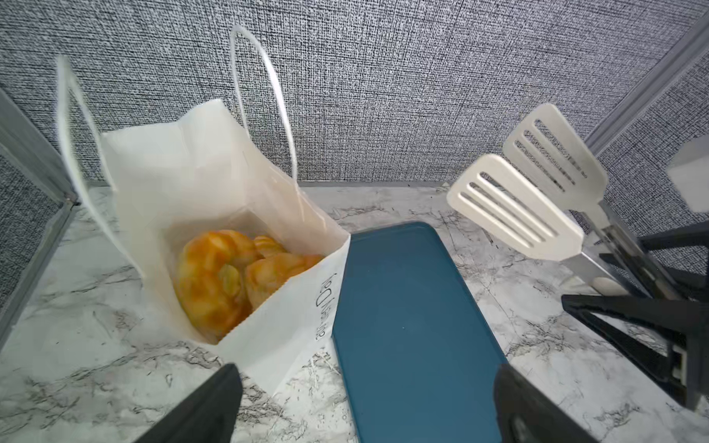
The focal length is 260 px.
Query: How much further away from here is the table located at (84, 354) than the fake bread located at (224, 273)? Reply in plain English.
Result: It's 10.2 centimeters farther away.
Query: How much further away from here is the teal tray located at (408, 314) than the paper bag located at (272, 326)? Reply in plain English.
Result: It's 25.0 centimeters farther away.
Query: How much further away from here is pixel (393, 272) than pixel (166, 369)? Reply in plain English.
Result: It's 12.5 centimeters farther away.
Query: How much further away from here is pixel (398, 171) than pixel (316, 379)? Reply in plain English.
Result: It's 28.0 centimeters farther away.
